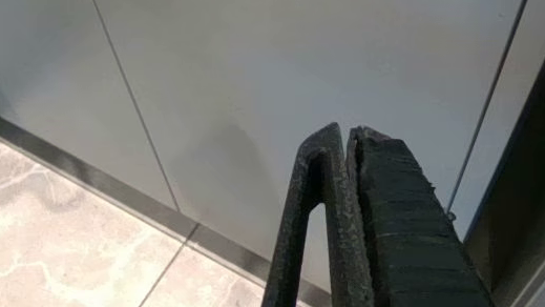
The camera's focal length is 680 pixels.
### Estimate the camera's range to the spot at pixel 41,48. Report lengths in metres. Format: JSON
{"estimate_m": 0.661}

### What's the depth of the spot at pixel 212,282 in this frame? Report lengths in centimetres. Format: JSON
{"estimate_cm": 89.6}

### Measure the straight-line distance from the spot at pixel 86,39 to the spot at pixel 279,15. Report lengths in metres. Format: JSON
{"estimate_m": 0.245}

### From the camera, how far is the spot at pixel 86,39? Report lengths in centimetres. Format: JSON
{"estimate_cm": 59.1}

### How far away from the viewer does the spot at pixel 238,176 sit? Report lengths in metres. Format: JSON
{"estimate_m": 0.649}

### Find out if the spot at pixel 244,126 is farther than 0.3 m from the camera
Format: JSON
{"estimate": true}

